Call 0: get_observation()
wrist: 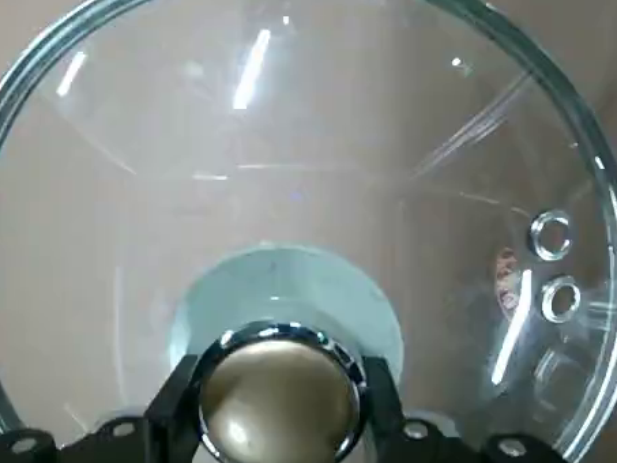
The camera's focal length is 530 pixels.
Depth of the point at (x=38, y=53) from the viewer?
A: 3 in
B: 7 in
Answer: B
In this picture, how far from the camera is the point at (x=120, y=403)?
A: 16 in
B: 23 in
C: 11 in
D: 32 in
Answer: A
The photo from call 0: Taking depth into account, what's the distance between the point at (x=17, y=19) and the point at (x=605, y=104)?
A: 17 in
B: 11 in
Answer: A
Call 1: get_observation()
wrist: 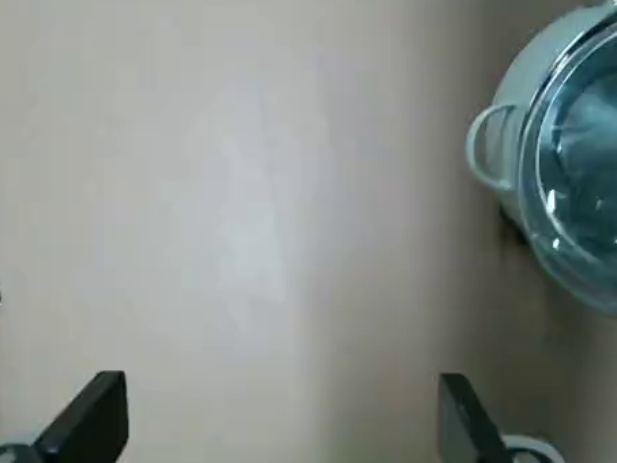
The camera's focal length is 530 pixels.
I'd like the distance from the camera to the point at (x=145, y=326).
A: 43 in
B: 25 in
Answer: B
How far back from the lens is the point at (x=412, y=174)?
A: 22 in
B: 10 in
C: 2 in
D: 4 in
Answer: A
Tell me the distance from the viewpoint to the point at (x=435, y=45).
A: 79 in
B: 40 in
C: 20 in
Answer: C
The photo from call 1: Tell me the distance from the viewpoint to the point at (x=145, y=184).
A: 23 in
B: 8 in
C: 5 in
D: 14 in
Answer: A
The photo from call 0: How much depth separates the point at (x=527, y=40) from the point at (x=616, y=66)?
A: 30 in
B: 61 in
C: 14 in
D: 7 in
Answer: D
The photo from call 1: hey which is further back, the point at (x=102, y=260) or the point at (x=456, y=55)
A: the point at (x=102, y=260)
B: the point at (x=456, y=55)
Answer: A
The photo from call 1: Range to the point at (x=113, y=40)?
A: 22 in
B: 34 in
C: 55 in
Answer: A
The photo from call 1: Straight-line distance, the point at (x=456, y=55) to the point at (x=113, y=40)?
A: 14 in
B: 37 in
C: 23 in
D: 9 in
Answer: A
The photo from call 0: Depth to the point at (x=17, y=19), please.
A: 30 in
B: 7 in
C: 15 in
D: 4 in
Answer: C
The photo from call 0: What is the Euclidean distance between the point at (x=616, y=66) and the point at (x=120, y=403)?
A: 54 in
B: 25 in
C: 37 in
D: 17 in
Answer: D
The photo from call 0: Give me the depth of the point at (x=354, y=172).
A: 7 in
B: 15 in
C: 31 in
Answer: B
